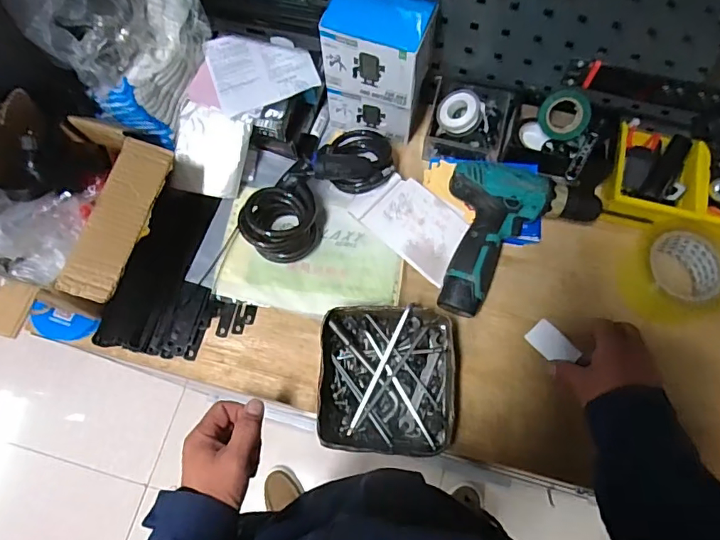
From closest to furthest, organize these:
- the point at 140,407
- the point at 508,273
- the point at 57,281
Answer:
the point at 57,281
the point at 508,273
the point at 140,407

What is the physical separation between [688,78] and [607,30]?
0.118m

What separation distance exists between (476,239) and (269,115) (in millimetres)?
303

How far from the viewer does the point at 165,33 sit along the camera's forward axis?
59.6 cm

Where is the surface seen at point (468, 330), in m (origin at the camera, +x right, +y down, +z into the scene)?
(0.135, 0.075, 0.623)

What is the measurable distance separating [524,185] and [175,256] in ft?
1.471

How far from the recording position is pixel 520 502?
1.298m

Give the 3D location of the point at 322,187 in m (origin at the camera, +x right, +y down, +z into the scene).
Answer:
(-0.051, -0.113, 0.679)

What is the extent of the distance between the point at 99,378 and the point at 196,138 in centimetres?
105.4

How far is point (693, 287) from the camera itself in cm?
63.0

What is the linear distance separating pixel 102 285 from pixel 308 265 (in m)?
0.239

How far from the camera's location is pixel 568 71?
61.7 cm

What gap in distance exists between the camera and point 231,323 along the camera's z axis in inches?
24.76

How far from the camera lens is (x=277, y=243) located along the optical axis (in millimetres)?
633

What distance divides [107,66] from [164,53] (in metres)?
0.066

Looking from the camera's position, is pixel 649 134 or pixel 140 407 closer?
pixel 649 134

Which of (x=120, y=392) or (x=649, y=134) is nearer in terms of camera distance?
(x=649, y=134)

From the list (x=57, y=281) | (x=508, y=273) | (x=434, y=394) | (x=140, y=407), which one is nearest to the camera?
(x=57, y=281)

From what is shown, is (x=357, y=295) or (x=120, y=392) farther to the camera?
(x=120, y=392)

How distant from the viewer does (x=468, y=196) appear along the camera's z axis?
62.3 centimetres

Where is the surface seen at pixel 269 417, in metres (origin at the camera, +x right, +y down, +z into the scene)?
(-0.257, 0.420, 1.416)

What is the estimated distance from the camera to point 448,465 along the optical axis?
4.245 feet

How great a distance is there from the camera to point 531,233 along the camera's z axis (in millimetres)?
643
